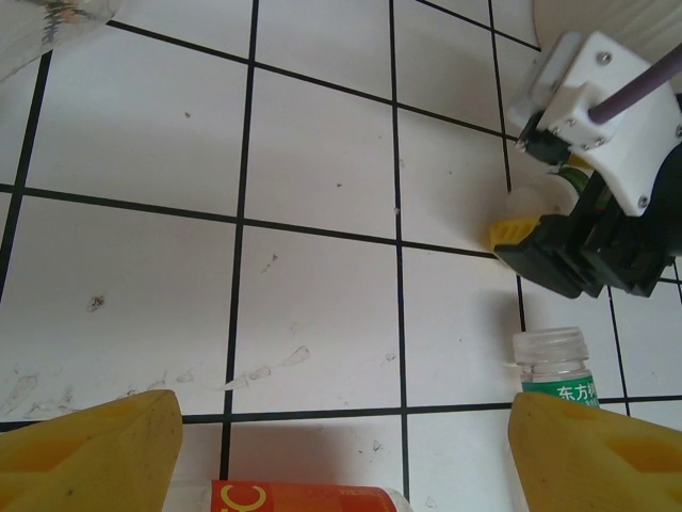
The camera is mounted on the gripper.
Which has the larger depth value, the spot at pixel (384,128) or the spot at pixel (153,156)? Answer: The spot at pixel (384,128) lies farther out.
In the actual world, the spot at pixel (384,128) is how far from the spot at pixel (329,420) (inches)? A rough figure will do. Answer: Close to 7 inches.
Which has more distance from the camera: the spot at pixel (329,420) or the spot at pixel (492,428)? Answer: The spot at pixel (492,428), it's more distant.
